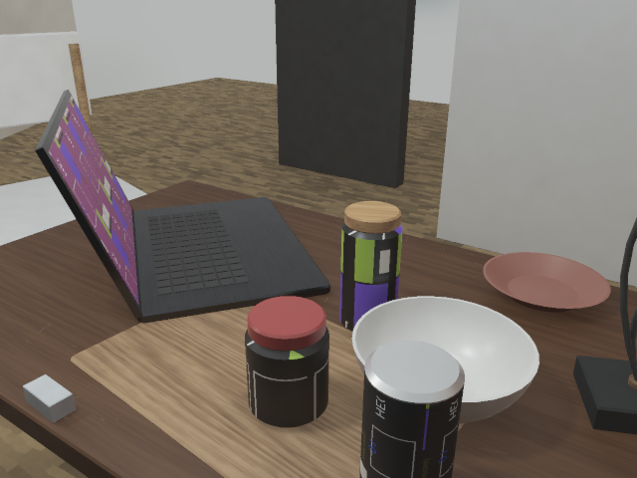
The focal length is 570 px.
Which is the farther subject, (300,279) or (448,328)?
(300,279)

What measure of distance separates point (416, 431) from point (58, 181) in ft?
1.357

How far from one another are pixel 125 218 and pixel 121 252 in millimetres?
152

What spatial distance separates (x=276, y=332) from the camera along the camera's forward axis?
458 mm

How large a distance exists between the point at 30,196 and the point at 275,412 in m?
1.262

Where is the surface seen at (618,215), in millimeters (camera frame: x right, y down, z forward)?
(1035, -81, 1955)

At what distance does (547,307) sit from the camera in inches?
25.30

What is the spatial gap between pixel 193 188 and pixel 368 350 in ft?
2.081

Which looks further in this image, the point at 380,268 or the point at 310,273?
the point at 310,273

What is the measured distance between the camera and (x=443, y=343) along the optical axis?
0.583 m

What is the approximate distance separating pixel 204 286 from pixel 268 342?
0.869ft

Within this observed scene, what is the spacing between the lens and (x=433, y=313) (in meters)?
0.590

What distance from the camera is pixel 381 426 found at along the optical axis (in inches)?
14.45

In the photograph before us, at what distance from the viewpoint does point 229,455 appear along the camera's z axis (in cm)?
46.4

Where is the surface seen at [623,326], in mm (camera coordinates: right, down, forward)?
(262, 75, 486)

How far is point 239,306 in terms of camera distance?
2.210 feet

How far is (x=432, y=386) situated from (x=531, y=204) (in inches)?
75.24

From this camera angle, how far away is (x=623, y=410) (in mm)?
481

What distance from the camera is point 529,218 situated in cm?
213.5

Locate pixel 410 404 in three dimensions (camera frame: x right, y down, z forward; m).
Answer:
(0.057, 0.102, 0.349)
